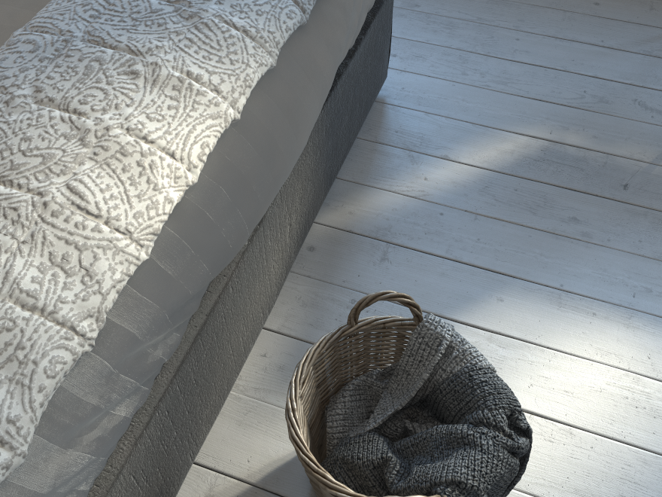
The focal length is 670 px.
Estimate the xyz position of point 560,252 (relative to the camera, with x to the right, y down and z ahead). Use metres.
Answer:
(0.52, 0.01, 1.53)

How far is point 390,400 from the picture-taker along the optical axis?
1.08m

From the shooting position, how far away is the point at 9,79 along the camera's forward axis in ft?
3.10

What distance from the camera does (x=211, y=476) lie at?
3.93 feet

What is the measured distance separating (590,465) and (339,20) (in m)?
0.95

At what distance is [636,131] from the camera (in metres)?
1.79

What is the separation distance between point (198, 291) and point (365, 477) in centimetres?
38

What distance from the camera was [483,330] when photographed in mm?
1402

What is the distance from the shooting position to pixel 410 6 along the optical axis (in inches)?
85.7

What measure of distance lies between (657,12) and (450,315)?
4.53 ft

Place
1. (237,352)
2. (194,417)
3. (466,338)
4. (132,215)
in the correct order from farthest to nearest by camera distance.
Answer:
(466,338) → (237,352) → (194,417) → (132,215)

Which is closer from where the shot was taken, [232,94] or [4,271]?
[4,271]

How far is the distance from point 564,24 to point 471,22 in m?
0.29

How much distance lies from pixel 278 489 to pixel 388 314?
44 centimetres

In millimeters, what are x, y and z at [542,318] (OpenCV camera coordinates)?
(449, 148, 1421)

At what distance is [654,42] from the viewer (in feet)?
6.72

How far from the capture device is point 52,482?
0.73 meters

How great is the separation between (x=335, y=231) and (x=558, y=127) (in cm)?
70

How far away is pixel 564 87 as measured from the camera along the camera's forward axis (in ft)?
6.27

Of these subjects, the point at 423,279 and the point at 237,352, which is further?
the point at 423,279

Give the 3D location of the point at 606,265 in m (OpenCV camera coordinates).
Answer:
(0.62, 0.04, 1.51)

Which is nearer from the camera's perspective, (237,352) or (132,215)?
(132,215)

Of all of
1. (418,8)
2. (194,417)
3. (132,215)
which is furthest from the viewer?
(418,8)
